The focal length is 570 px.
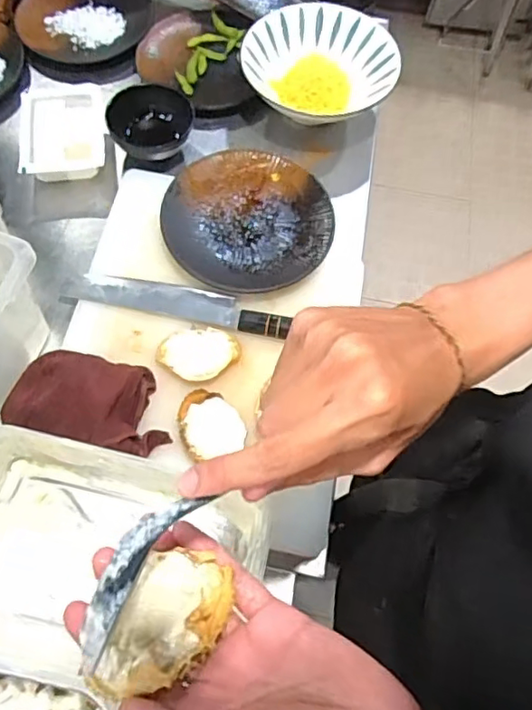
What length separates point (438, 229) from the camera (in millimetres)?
1752

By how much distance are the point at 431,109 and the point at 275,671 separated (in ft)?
6.017

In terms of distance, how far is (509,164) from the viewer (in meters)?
1.826

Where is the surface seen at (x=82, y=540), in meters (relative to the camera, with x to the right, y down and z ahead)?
(-0.164, 0.164, 0.506)

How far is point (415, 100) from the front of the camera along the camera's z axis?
177.3 cm

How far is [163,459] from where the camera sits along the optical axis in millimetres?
547

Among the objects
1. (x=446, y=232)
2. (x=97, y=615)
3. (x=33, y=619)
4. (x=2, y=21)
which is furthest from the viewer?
(x=446, y=232)

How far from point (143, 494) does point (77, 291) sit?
0.803 feet

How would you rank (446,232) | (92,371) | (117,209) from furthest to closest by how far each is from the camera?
(446,232), (117,209), (92,371)

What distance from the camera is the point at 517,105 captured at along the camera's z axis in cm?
184.4

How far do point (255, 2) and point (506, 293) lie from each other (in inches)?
26.57

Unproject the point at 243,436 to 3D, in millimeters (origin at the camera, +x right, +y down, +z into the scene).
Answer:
(-23, 78, 563)

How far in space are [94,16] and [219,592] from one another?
0.801 metres

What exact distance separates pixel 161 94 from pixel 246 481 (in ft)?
1.957

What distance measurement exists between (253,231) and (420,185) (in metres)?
1.306

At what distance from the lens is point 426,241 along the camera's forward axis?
1.716m

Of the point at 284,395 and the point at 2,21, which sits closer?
the point at 284,395

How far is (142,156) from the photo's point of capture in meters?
0.676

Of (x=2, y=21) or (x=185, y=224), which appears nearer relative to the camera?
(x=185, y=224)

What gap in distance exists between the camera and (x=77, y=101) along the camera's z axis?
69.9 cm

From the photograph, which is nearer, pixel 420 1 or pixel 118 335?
pixel 118 335

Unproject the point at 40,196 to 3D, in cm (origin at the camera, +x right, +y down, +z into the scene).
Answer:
(-29.0, -20.4, 69.9)

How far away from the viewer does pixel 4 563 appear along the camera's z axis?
1.611 ft
